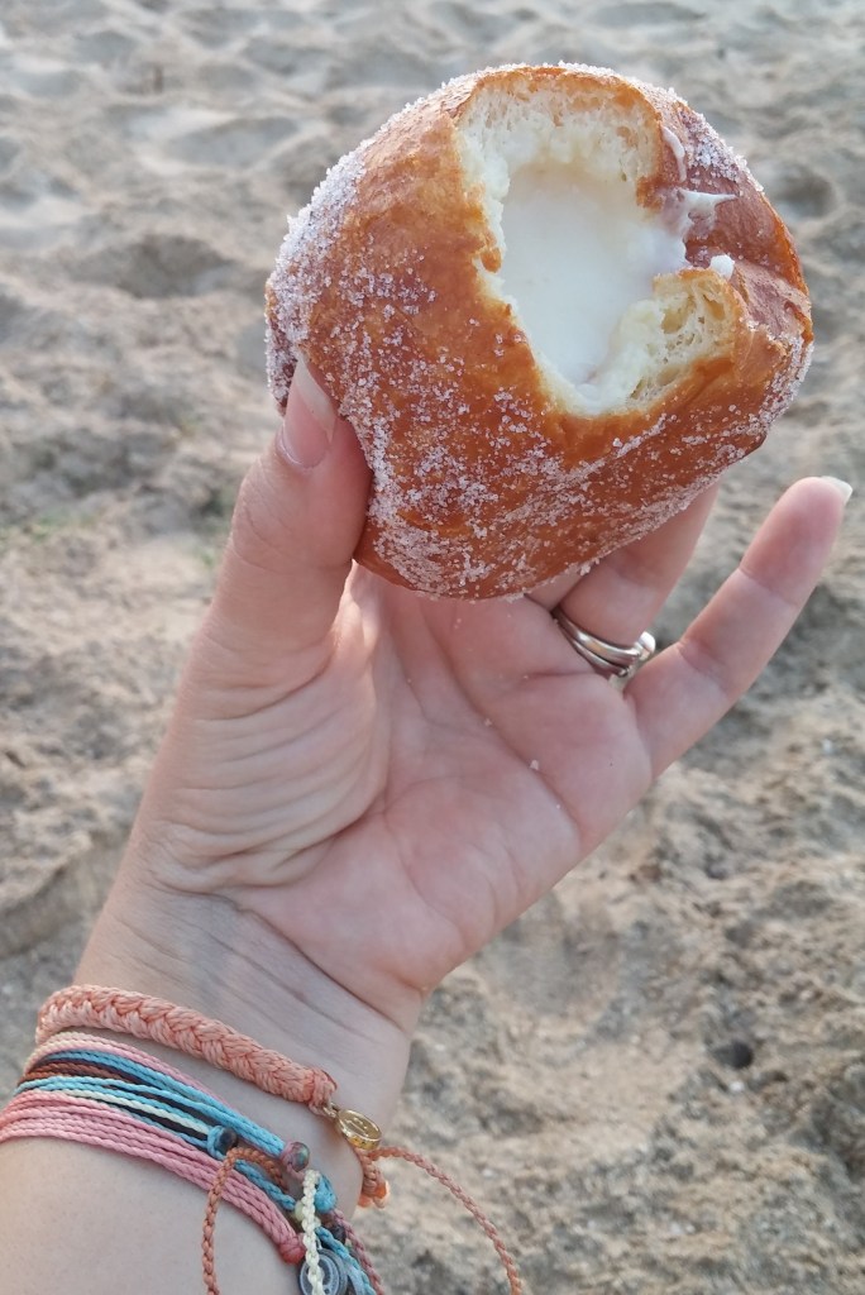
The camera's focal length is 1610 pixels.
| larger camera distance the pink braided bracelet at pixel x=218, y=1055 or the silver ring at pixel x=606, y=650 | silver ring |
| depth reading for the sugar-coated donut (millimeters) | 240 |
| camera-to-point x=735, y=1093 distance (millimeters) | 310 |
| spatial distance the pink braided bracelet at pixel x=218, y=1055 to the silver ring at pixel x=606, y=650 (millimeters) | 111 |
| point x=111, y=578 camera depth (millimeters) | 404 |
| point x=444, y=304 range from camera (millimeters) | 227 |
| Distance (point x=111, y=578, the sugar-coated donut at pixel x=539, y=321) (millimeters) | 193 |
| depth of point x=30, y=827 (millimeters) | 343 |
